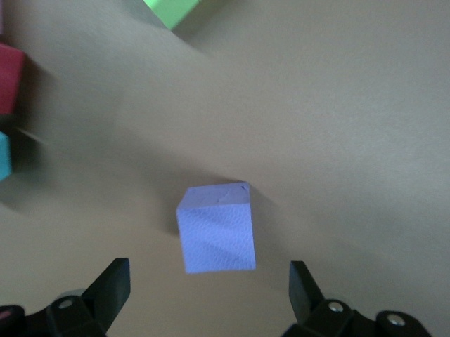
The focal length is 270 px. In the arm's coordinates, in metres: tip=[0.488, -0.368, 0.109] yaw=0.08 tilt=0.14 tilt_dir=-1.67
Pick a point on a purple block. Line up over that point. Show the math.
Purple block: pixel (216, 227)
Where the gripper would land: (215, 235)
Error right in the picture ≈ 0.002 m
Error up in the picture ≈ 0.008 m
Picture right, in the arm's axes = (cos(yaw), sin(yaw)) = (cos(0.08), sin(0.08)) = (0.997, 0.080)
Picture up, in the arm's axes = (-sin(yaw), cos(yaw)) = (-0.080, 0.997)
Move = error right × picture right + error up × picture up = 0.002 × (0.997, 0.080) + 0.008 × (-0.080, 0.997) = (0.001, 0.008) m
New position = tip + move = (0.488, -0.368) + (0.001, 0.008) = (0.489, -0.360) m
Distance to move = √(0.001² + 0.008²) = 0.008 m
Lined up before the move (within 0.02 m)? 0.008 < 0.02, so yes
